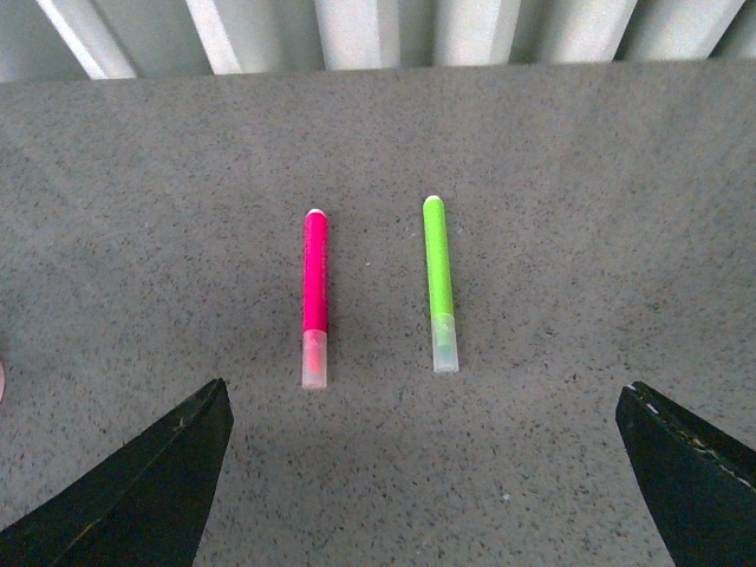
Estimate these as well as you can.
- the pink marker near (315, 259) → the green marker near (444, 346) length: 0.107 m
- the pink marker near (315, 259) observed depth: 0.326 m
